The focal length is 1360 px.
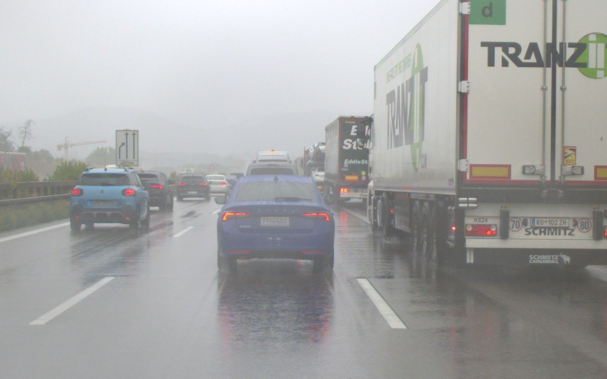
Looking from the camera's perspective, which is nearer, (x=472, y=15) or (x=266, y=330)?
(x=472, y=15)

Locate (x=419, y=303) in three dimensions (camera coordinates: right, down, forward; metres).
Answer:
(1.53, 1.50, 18.04)

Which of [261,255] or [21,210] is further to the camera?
[21,210]

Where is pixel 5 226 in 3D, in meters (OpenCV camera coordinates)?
(-7.17, 0.88, 32.73)

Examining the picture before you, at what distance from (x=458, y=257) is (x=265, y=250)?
2.85 m

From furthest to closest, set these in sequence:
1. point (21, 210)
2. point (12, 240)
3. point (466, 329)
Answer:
point (21, 210)
point (12, 240)
point (466, 329)

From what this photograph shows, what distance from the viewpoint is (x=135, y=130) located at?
248ft

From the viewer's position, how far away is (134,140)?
75672mm

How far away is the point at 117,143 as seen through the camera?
75.5 m

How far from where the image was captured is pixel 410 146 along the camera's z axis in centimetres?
1808

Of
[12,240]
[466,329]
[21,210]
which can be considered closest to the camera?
[466,329]

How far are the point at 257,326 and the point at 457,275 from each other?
307 cm

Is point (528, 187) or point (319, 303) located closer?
point (528, 187)

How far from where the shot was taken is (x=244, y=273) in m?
19.5

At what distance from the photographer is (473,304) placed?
59.1ft

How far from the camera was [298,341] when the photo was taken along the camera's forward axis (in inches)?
759

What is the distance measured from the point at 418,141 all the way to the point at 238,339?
12.9 ft

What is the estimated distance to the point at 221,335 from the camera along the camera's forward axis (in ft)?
63.3

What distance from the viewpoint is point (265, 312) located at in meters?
19.3

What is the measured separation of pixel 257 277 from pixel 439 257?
2741 mm

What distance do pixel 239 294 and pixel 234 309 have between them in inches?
8.8

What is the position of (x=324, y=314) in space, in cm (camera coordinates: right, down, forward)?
(30, 177, 1935)

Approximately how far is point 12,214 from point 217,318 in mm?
15607
